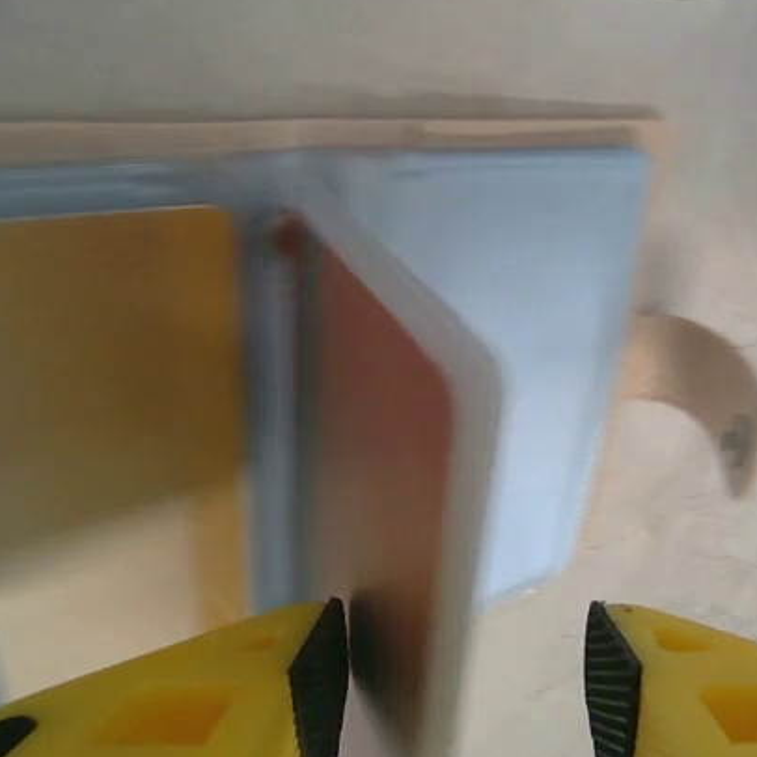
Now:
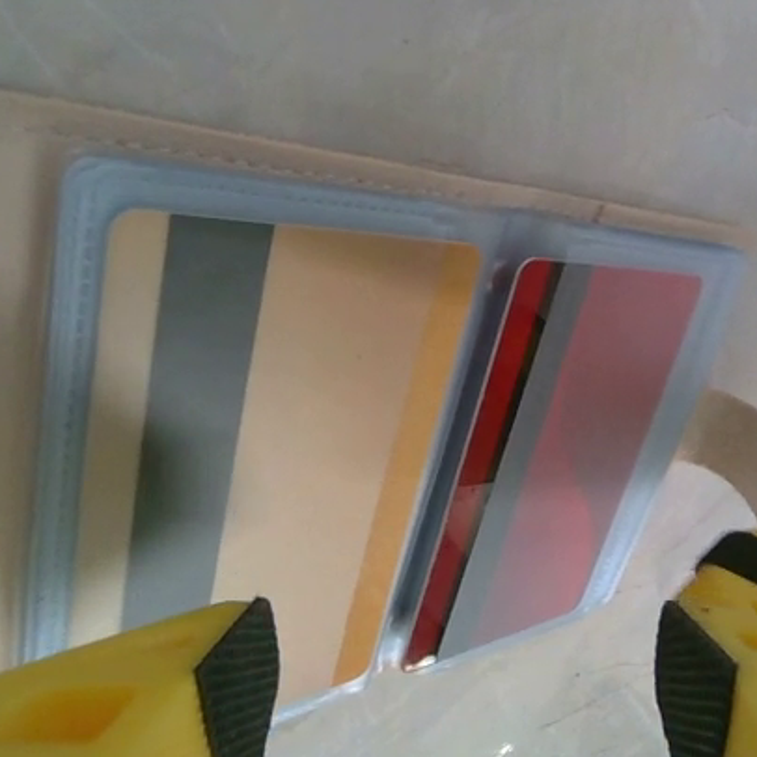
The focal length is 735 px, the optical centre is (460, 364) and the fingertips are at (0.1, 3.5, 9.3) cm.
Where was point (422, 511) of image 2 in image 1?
[257, 518]
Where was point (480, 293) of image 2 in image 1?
[247, 262]
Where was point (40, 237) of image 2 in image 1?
out of view
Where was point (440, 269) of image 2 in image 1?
[170, 243]
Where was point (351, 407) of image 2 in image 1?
[98, 425]
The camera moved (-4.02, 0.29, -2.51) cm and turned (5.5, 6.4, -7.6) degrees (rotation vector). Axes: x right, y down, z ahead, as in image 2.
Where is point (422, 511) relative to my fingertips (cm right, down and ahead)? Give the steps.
Same point in image 1: (257, 518)
Lens distortion: small
Corrected for the turn = (257, 518) rotated by (-5.5, -6.4, 7.6) degrees = (134, 565)
Parallax in x = 134 - 422 = -288 px
Pixels from centre = 134 - 460 = -326 px
Depth = (focal length * move right - pixels from centre * move ahead) / parallax = (735 * (-4.02) - (-326) * (-2.51)) / (-288) = (-2954.7 - 818.26) / (-288) = -3772.96 / (-288) = 13.1 cm
Right of the camera = (x - centre x) * depth / focal length = (422 - 460) * 13.1 / 735 = -0.7 cm
Down from the camera = (y - centre y) * depth / focal length = (511 - 364) * 13.1 / 735 = 2.6 cm
Offset = (right, down, depth) - fingertips = (-0.7, 2.6, 13.1) - (0.1, 3.5, 9.3) = (-0.8, -0.9, 3.8) cm
Between the fingers? no
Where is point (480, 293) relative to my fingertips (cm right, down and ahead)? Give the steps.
Same point in image 1: (247, 262)
Lens distortion: small
Corrected for the turn = (247, 262) rotated by (-5.5, -6.4, 7.6) degrees = (169, 297)
Parallax in x = 169 - 480 = -311 px
Pixels from centre = 169 - 460 = -291 px
Depth = (focal length * move right - pixels from centre * move ahead) / parallax = (735 * (-4.02) - (-291) * (-2.51)) / (-311) = (-2954.7 - 730.41) / (-311) = -3685.11 / (-311) = 11.8 cm
Right of the camera = (x - centre x) * depth / focal length = (480 - 460) * 11.8 / 735 = 0.3 cm
Down from the camera = (y - centre y) * depth / focal length = (293 - 364) * 11.8 / 735 = -1.1 cm
Offset = (right, down, depth) - fingertips = (0.3, -1.1, 11.8) - (0.1, 3.5, 9.3) = (0.2, -4.6, 2.5) cm
Between the fingers? no
